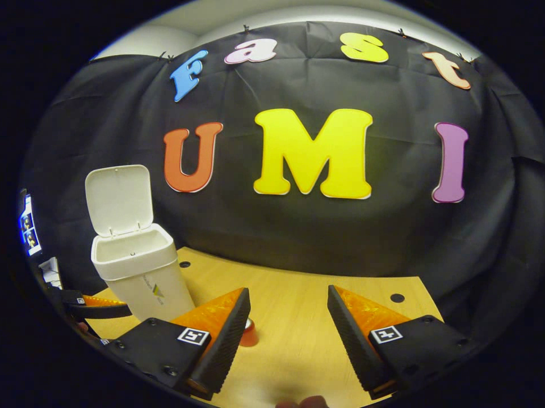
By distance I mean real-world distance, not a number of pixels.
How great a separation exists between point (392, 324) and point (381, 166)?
1.519 ft

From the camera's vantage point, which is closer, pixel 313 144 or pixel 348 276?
pixel 313 144

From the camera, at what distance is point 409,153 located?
14.84 inches

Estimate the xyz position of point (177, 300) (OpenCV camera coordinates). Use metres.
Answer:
(-0.228, 0.247, 0.319)

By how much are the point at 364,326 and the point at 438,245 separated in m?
0.607

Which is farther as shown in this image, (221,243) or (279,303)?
(221,243)

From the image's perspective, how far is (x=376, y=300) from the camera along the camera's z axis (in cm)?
42.6

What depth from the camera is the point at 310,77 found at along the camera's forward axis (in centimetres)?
43.0

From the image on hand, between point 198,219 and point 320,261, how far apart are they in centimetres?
48.8

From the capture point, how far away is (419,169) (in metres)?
0.372

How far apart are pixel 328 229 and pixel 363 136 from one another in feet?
1.073

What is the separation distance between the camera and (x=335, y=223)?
0.505 m

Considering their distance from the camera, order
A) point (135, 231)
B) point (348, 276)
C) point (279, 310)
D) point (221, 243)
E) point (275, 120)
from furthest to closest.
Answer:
1. point (221, 243)
2. point (348, 276)
3. point (275, 120)
4. point (279, 310)
5. point (135, 231)

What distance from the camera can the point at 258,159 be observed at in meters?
0.532

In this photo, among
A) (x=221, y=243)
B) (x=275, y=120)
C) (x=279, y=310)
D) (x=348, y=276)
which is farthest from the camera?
(x=221, y=243)

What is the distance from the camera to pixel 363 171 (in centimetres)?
43.9

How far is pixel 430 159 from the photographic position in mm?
351

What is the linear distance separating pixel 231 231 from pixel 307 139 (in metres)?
0.432

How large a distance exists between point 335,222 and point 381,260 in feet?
0.774

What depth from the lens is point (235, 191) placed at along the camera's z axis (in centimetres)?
58.4

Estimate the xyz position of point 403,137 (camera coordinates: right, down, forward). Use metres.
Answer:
(0.359, -0.219, 0.374)

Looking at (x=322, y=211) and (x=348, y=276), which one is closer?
(x=322, y=211)

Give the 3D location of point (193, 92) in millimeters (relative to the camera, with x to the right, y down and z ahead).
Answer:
(-336, -520, 551)
